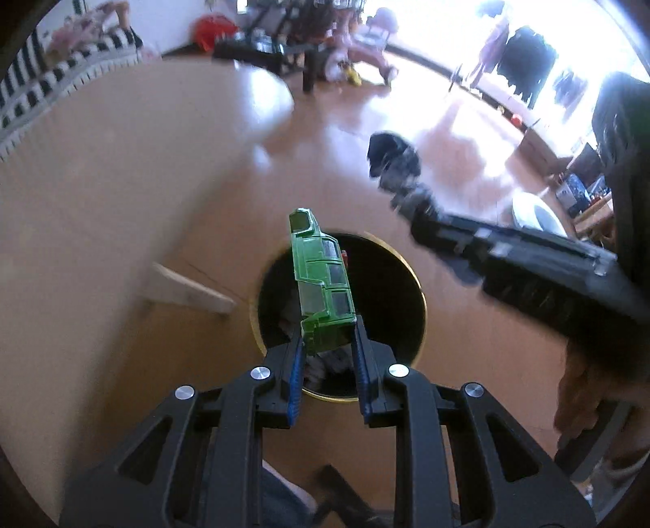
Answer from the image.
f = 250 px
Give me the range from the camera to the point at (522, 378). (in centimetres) 62
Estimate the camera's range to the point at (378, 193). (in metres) 0.83
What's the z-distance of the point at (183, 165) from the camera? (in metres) 0.14
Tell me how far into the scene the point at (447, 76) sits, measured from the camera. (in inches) 81
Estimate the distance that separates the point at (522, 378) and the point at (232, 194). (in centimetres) 117
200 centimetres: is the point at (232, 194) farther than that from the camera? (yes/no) No
